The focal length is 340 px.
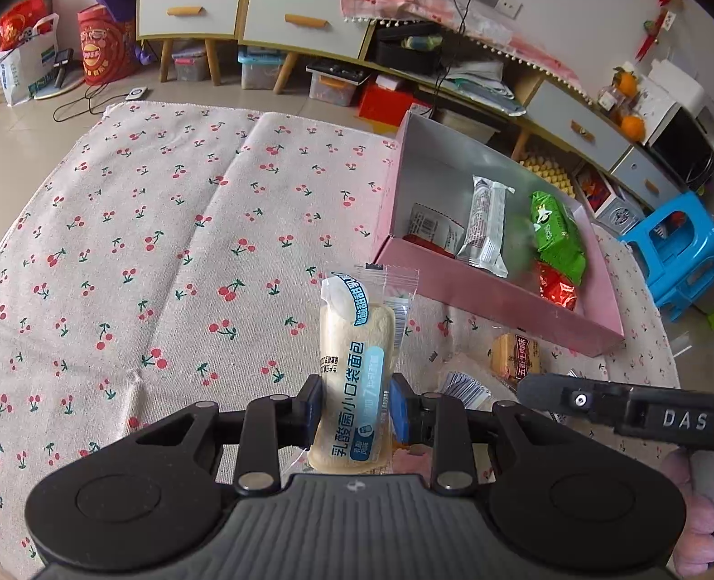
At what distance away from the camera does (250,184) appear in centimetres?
26.2

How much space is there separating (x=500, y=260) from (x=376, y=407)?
0.181 m

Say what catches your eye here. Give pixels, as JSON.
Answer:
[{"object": "clear bread packet", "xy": [355, 367]}]

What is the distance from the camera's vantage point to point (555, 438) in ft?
0.236

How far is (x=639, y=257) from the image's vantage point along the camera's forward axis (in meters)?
1.093

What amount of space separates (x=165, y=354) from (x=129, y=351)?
0.081 ft

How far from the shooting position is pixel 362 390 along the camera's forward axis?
0.135 metres

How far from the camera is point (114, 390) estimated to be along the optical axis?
0.153 m

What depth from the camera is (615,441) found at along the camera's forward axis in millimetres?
229

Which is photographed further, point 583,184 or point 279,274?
point 583,184

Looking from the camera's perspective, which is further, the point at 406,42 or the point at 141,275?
the point at 406,42

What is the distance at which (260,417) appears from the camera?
86mm

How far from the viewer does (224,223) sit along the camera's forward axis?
235 millimetres

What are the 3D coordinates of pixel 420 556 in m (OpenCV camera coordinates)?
(0.010, 0.041, 0.039)

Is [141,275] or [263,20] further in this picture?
[263,20]

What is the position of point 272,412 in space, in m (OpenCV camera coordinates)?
(-0.024, 0.035, 0.090)

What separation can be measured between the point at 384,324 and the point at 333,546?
0.109 meters

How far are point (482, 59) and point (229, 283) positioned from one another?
3.600ft
